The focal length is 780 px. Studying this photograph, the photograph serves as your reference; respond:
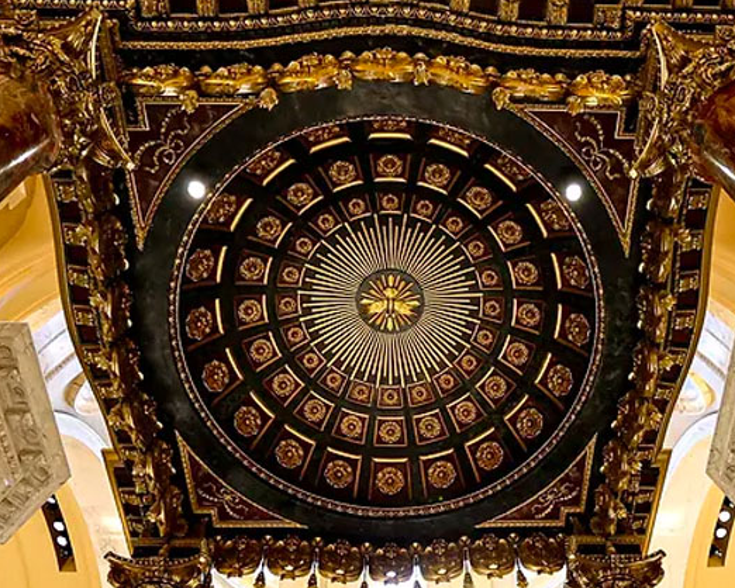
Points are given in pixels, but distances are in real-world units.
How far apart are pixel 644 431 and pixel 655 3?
3.41 metres

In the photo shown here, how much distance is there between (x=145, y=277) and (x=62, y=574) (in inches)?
271

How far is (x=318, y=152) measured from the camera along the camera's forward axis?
661 cm

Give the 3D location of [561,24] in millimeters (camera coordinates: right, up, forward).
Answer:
(1335, 1852, 5431)

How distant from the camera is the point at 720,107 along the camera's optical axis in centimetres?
421

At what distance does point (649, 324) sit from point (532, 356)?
1.21 meters

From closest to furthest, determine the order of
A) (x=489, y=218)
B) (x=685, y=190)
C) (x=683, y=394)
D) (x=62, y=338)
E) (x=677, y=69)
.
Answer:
1. (x=677, y=69)
2. (x=685, y=190)
3. (x=489, y=218)
4. (x=62, y=338)
5. (x=683, y=394)

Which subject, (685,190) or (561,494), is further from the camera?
(561,494)

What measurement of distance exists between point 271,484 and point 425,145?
3.40 meters

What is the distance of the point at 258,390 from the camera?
735 cm

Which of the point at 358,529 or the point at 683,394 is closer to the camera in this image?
the point at 358,529

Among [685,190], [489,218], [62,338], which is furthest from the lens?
[62,338]

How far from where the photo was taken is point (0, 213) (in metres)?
8.71

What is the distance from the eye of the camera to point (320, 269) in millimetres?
7163

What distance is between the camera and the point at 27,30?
15.7 ft

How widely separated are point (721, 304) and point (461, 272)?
2.78 m

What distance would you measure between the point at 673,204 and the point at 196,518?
498 centimetres

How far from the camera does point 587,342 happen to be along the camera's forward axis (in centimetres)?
683

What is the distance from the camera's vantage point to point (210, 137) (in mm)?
6040

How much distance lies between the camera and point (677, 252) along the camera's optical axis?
19.5 feet

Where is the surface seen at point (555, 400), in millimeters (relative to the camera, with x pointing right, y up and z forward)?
(1738, -983, 7145)

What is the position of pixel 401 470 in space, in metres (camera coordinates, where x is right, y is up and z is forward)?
(0.34, -1.73, 7.58)
